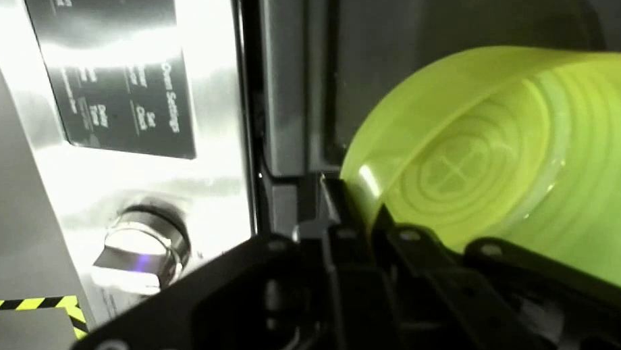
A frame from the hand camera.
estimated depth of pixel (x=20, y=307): 163.4 cm
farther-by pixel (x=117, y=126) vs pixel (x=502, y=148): 5.2 cm
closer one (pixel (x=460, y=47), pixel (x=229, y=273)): Pixel (x=229, y=273)
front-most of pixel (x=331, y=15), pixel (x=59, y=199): Pixel (x=331, y=15)
